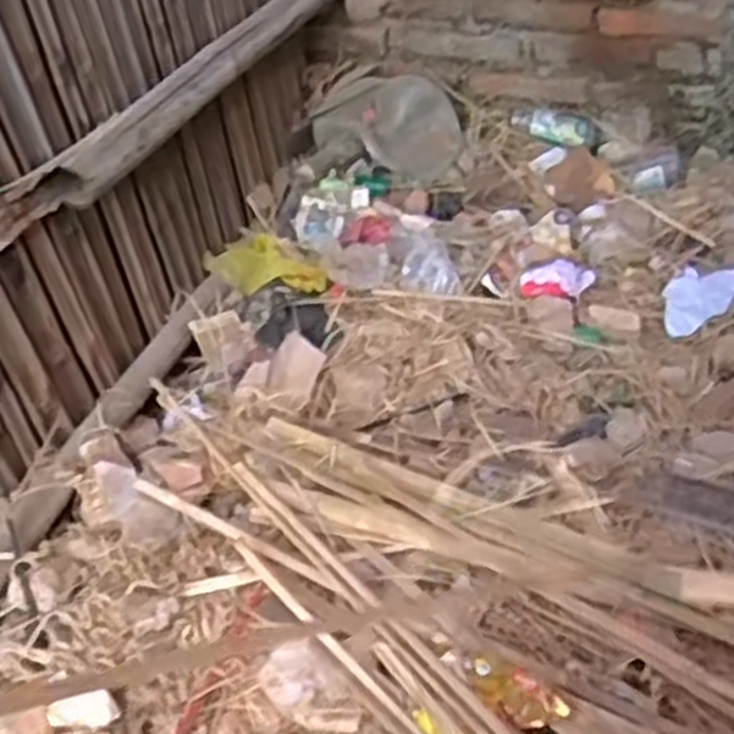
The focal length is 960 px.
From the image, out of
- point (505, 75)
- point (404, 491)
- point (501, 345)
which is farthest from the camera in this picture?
point (505, 75)

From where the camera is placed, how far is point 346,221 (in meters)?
1.542

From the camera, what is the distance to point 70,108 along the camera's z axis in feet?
3.812

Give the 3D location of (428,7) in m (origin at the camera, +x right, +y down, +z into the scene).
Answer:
(0.108, -0.634, 1.670)

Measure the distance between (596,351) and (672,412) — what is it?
0.131 metres

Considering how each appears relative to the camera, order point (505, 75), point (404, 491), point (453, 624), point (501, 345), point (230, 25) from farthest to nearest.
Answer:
point (505, 75) > point (230, 25) > point (501, 345) > point (404, 491) > point (453, 624)

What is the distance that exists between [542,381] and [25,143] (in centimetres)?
68.8

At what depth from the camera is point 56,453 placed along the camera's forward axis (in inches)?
45.44

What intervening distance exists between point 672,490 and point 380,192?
1.163 m

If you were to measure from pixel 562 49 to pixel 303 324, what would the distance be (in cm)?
68.8

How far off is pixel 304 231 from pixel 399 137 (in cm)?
25.9

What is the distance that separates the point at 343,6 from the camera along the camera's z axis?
68.12 inches

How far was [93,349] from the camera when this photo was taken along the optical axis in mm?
1239

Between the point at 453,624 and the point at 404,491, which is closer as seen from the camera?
the point at 453,624

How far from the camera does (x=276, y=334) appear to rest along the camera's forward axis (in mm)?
1375

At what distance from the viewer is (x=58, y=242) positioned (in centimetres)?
115.7

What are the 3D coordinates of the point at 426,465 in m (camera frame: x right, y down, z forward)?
(0.071, 0.116, 1.125)

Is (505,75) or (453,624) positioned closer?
(453,624)

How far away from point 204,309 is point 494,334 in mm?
410

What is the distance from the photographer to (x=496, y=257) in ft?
4.708

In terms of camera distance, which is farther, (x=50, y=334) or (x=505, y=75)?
(x=505, y=75)

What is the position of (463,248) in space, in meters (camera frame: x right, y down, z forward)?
(0.148, -0.182, 1.459)

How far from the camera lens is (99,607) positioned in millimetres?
1027
